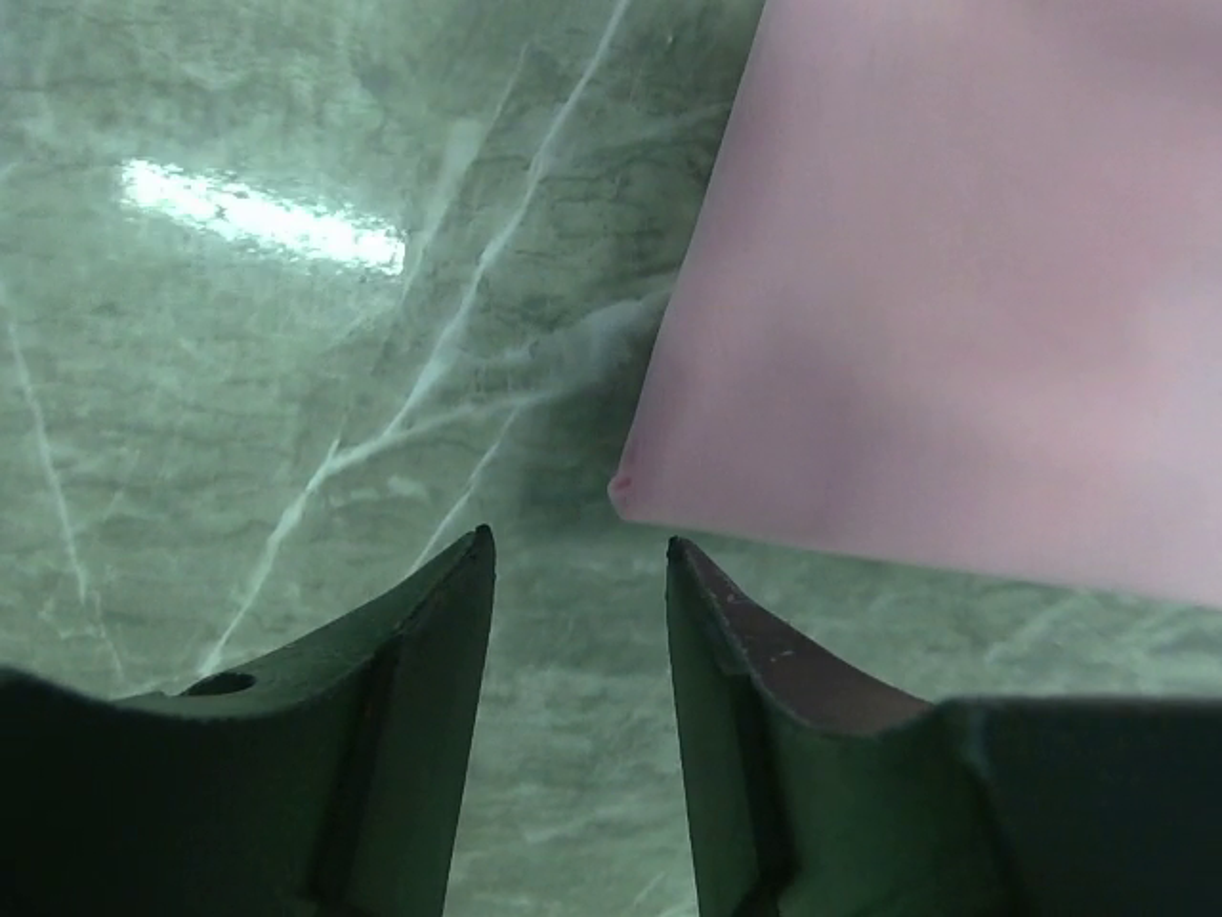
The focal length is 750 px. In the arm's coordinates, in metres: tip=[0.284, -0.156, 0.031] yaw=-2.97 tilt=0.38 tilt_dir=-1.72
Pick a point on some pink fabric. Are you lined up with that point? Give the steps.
Pink fabric: pixel (940, 352)
Going straight down, the gripper lands at: (570, 489)
Error right in the picture ~ 0.074 m
Error up in the picture ~ 0.035 m
Picture right, in the arm's axes = (cos(yaw), sin(yaw)) = (cos(-2.97), sin(-2.97)) = (-0.985, -0.171)
Picture up, in the arm's axes = (-sin(yaw), cos(yaw)) = (0.171, -0.985)
Move = error right * picture right + error up * picture up = 0.074 * (-0.985, -0.171) + 0.035 * (0.171, -0.985) = (-0.067, -0.047) m
Goal = tip + move = (0.284, -0.156) + (-0.067, -0.047) = (0.217, -0.203) m
Distance to move = sqrt((-0.067)**2 + (-0.047)**2) = 0.082 m
Lined up (within 0.02 m)? 0.082 >= 0.02, so no
